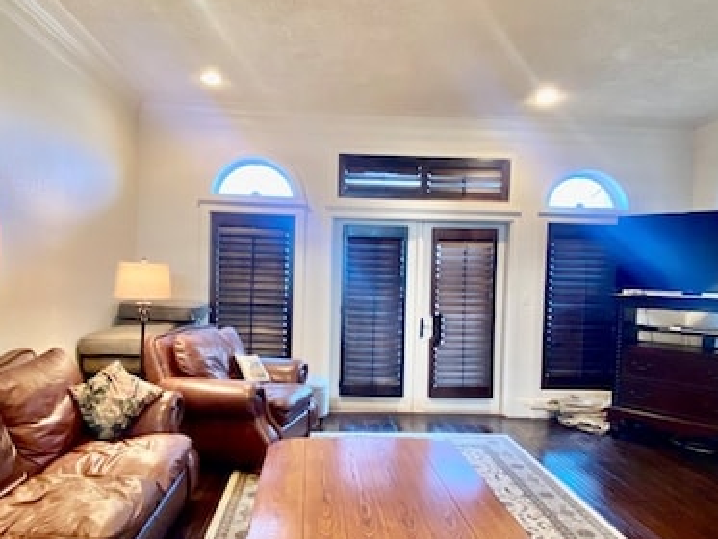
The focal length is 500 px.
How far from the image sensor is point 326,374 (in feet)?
16.1

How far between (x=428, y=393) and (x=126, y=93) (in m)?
3.92

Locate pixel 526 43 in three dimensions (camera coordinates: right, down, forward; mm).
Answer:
(1059, -1428, 3268)

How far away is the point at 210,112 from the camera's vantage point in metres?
4.75

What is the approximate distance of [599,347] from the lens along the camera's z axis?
5.11 metres

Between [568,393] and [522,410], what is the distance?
0.50 metres

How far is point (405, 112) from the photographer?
475cm

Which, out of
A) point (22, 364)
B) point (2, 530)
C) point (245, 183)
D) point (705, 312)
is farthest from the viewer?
point (245, 183)

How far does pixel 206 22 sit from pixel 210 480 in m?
2.91

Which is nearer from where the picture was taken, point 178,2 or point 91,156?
point 178,2

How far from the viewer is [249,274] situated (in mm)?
4865

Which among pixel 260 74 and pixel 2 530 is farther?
pixel 260 74

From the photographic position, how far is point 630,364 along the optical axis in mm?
4384

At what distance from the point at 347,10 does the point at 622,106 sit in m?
2.82

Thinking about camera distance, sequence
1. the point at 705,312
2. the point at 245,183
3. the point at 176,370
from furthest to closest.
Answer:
the point at 245,183 → the point at 705,312 → the point at 176,370

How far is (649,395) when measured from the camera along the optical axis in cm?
426

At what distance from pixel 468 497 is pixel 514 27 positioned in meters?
2.62

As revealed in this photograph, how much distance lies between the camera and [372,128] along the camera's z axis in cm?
492

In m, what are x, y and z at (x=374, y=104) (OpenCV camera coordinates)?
(0.13, -1.46, 4.56)

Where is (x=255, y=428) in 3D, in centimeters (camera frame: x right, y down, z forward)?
(-69, 105, 329)

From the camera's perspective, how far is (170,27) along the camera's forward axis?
318 centimetres

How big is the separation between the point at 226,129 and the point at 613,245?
12.9ft
